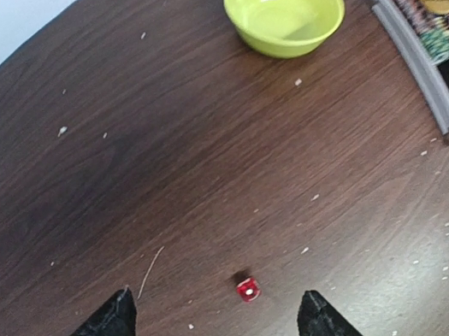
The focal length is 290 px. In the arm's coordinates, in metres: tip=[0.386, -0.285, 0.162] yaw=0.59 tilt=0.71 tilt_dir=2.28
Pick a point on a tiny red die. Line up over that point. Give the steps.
Tiny red die: at (249, 290)
Spot straight below the gripper: (233, 267)
Offset right in the image ≈ 0.014 m
Offset up in the image ≈ -0.019 m
Image right, in the arm's axes = (cos(yaw), sin(yaw)) = (cos(0.59), sin(0.59)) = (0.831, 0.556)
Image up, in the arm's axes = (-sin(yaw), cos(yaw)) = (-0.556, 0.831)
Move = offset right × image right + offset up × image up = 0.014 × (0.831, 0.556) + (-0.019) × (-0.556, 0.831) = (0.022, -0.008) m
Target = tip + move = (0.386, -0.285) + (0.022, -0.008) = (0.408, -0.293) m
Length of the move = √(0.022² + (-0.008)²) = 0.023 m
Already lined up (within 0.02 m)? 0.023 ≥ 0.02, so no
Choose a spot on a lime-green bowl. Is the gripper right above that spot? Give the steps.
Lime-green bowl: at (285, 8)
Spot straight below the gripper: (233, 267)
Offset right in the image ≈ 0.063 m
Offset up in the image ≈ 0.261 m
Image right, in the arm's axes = (cos(yaw), sin(yaw)) = (cos(0.59), sin(0.59)) = (0.831, 0.556)
Image up, in the arm's axes = (-sin(yaw), cos(yaw)) = (-0.556, 0.831)
Move = offset right × image right + offset up × image up = 0.063 × (0.831, 0.556) + 0.261 × (-0.556, 0.831) = (-0.093, 0.252) m
Target = tip + move = (0.386, -0.285) + (-0.093, 0.252) = (0.293, -0.033) m
Length of the move = √((-0.093)² + 0.252²) = 0.269 m
Lined up (within 0.02 m)? 0.269 ≥ 0.02, so no
